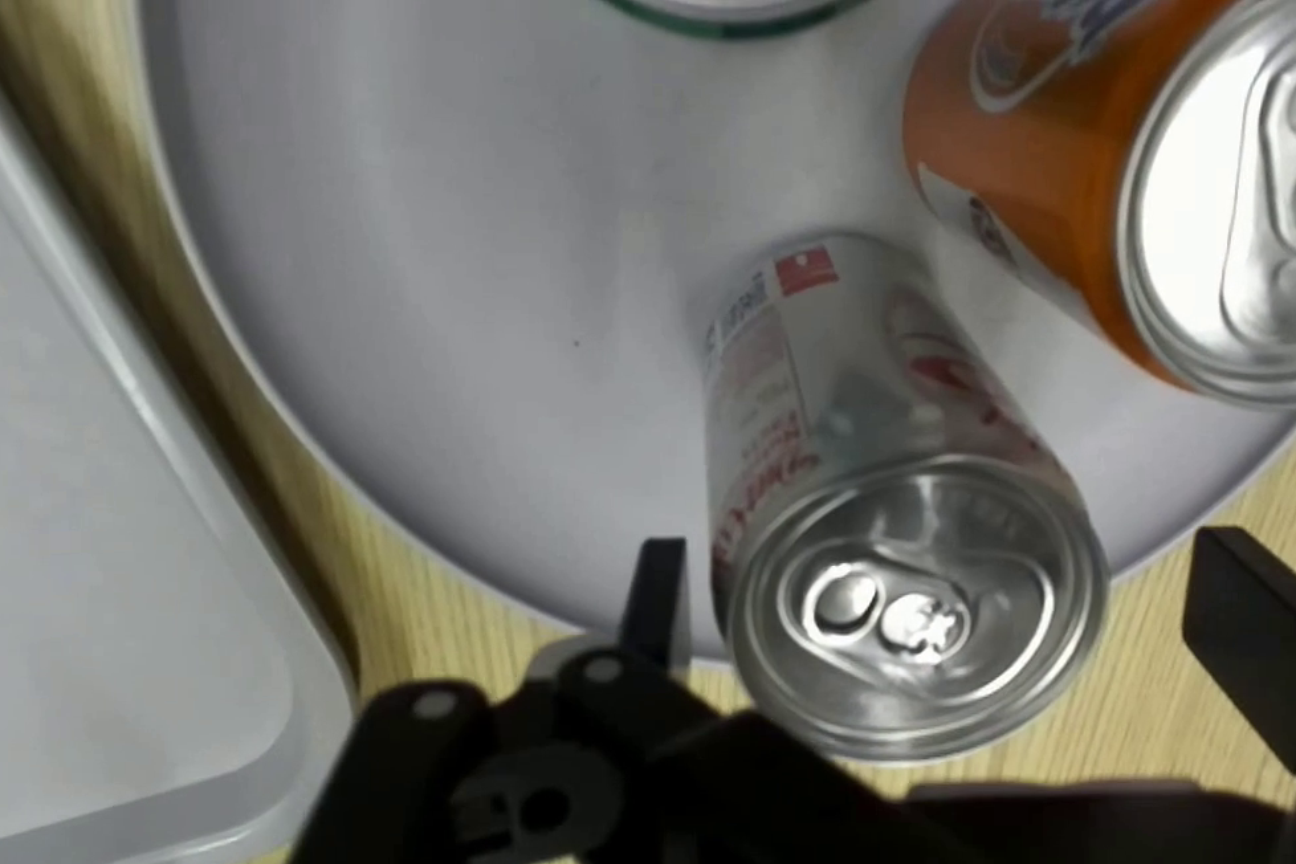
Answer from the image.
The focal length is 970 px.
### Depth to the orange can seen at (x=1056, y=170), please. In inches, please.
The orange can seen at (x=1056, y=170) sits about 5.0 inches away.

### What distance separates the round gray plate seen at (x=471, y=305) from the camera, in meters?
Approximately 0.218 meters.

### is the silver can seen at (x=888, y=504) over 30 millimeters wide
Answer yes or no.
Yes

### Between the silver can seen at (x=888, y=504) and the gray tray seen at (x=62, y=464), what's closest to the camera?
The nearer one is the silver can.

